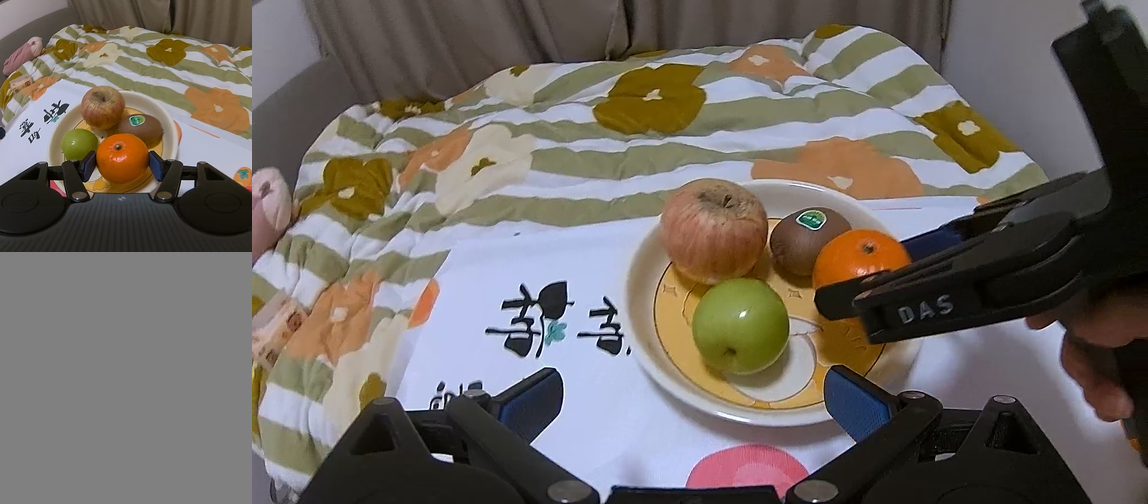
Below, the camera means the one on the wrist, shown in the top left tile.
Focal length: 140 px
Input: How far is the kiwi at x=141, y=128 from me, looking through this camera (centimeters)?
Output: Somewhere near 19.7 centimeters.
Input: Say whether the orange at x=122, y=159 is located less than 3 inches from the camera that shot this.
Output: Nope
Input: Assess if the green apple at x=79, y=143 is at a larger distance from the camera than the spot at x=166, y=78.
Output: Nope
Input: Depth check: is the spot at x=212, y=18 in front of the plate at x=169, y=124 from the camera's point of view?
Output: Nope
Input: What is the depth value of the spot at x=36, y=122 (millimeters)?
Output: About 299 millimeters from the camera.
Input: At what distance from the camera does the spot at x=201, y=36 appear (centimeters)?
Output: 86.7 centimeters or so.
